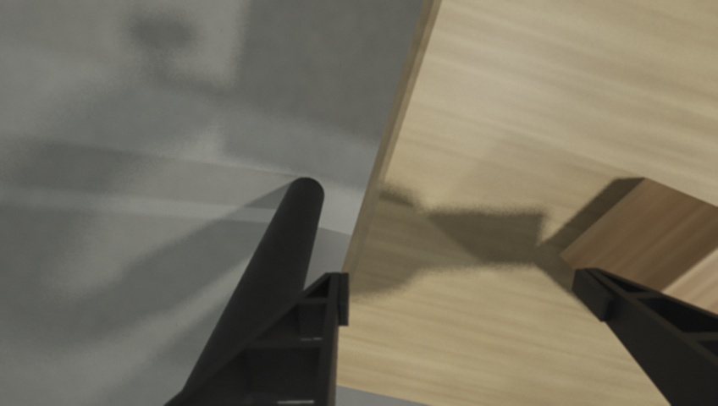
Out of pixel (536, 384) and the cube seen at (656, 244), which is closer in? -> The cube seen at (656, 244).
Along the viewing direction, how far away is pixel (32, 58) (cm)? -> 83.8 cm.
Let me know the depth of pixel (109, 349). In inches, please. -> 43.3 in.
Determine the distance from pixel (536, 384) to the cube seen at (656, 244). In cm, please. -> 8.1 cm.
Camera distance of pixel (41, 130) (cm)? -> 89.0 cm.
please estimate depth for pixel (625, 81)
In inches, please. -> 4.8 in.
